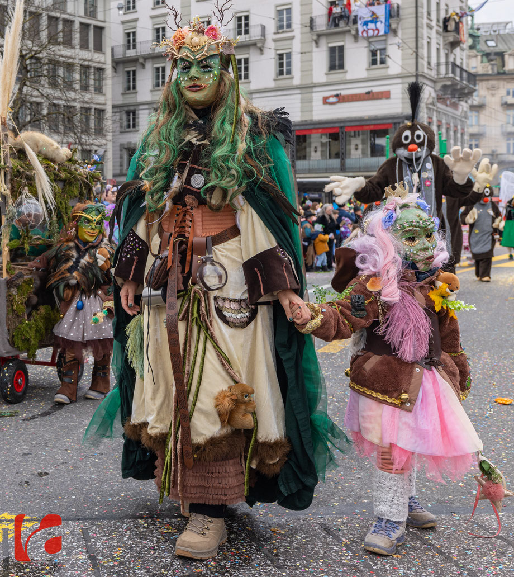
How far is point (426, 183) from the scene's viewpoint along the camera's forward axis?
6.71 m

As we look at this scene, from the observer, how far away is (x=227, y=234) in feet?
9.57

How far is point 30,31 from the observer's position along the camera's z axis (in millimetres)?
19406

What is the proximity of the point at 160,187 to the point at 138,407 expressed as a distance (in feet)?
3.14

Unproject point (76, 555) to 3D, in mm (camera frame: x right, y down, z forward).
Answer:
(-721, 1064, 2738)

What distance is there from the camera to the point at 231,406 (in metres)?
2.74

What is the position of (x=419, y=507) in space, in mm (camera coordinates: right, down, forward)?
(738, 998, 3123)

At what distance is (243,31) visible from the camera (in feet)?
129

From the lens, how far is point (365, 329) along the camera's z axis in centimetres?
304

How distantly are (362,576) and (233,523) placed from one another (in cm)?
68

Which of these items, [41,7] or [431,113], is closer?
[41,7]

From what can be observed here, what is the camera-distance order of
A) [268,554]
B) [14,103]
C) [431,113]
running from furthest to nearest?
1. [431,113]
2. [14,103]
3. [268,554]

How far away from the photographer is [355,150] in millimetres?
37500

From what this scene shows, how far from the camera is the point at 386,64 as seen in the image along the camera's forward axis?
119 ft

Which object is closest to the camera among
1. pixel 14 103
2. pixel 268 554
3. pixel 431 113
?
pixel 268 554

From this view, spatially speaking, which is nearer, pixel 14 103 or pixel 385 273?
pixel 385 273

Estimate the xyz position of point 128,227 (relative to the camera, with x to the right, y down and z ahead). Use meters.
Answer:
(-0.57, -0.27, 3.06)

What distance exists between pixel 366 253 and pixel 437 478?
1.02 m

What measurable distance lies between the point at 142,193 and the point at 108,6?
140 ft

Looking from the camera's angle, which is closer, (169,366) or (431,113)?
(169,366)

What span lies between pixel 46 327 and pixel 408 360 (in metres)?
3.28

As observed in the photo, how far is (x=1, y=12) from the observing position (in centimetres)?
1881

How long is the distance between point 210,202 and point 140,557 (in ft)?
4.79
